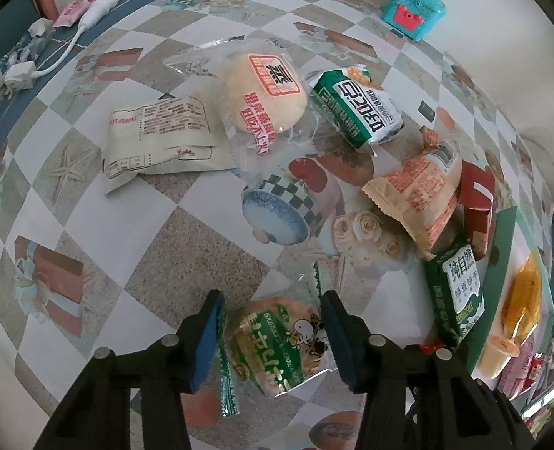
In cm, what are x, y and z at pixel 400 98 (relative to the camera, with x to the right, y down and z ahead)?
(12.0, -12.4, 18.4)

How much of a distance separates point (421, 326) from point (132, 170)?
0.724ft

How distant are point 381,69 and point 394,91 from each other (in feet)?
0.104

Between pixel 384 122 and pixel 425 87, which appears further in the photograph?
pixel 425 87

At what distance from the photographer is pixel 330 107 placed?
144mm

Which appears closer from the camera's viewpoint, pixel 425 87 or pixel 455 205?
pixel 455 205

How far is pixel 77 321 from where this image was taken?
4.06 inches

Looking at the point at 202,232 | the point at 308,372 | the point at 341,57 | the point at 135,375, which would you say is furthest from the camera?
the point at 341,57

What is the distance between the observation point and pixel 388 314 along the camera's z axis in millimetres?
139

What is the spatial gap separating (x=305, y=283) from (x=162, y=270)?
0.273 ft

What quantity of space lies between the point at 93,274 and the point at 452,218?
274 mm

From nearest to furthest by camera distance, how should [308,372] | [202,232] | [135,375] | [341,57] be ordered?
[135,375]
[308,372]
[202,232]
[341,57]

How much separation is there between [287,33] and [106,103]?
7.14 inches

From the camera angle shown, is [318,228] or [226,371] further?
[318,228]

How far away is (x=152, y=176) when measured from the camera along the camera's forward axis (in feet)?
0.433

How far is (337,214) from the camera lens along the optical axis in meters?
0.146

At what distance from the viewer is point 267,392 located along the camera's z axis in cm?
9.5

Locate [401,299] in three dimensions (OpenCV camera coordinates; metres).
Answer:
(0.087, 0.051, 0.142)

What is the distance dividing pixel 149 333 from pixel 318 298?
0.101 metres

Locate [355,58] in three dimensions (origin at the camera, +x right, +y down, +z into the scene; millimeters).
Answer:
(80, -170, 187)

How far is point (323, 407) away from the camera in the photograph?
0.388ft

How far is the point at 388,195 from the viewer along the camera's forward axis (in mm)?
135

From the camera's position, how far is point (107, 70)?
0.143 m
